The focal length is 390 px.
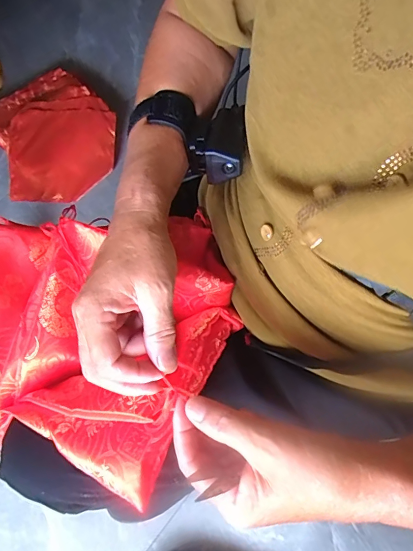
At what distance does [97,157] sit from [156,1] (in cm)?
60.5

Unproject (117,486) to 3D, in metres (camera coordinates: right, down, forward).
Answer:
(-0.070, 0.163, 0.299)

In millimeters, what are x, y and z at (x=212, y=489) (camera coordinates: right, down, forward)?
(2, 127, 238)

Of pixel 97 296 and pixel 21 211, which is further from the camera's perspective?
pixel 21 211

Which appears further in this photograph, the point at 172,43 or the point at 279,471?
the point at 172,43

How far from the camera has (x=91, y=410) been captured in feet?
0.98

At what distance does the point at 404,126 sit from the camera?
0.22 meters

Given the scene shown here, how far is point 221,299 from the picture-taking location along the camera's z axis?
0.36 m

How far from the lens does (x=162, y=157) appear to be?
297mm

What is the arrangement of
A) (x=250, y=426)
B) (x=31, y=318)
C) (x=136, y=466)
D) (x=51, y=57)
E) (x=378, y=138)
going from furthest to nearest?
(x=51, y=57)
(x=31, y=318)
(x=136, y=466)
(x=250, y=426)
(x=378, y=138)

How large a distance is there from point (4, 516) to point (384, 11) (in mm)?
846

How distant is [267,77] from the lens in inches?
10.05

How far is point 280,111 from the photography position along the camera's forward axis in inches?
10.07

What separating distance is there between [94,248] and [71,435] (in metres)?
0.17

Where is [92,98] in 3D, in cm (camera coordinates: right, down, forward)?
(-29.1, -44.7, 94.9)

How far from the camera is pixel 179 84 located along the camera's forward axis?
12.71 inches

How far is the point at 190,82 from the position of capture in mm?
325

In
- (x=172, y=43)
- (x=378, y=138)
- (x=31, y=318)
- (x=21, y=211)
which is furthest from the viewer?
(x=21, y=211)

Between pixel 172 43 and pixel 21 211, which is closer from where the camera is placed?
pixel 172 43

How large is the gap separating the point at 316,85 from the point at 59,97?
909 mm

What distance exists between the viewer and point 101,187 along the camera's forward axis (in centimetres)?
93.5

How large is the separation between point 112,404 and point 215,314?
13.1 centimetres

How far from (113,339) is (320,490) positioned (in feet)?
0.49
